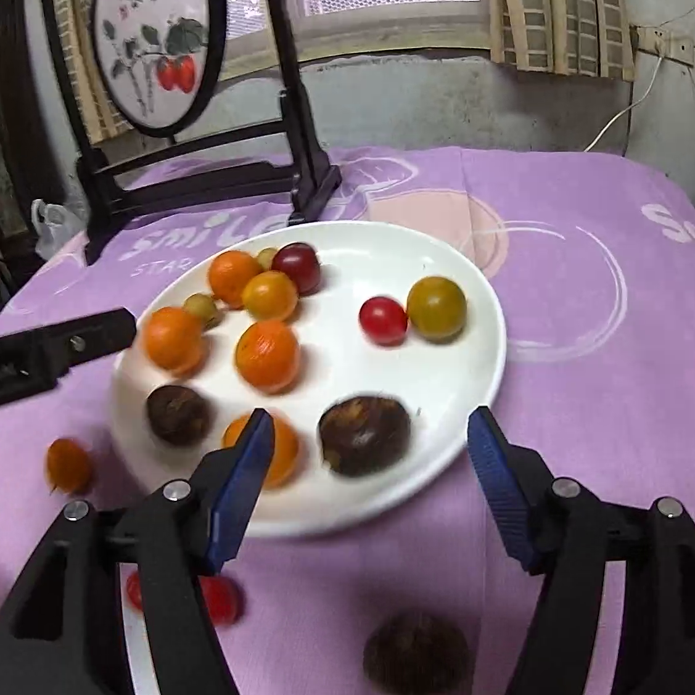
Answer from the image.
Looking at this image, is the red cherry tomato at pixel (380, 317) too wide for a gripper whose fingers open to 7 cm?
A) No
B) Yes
A) No
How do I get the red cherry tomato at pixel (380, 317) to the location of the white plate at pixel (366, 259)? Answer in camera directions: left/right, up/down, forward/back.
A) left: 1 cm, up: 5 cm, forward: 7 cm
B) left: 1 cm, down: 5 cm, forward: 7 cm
A) left: 1 cm, up: 5 cm, forward: 7 cm
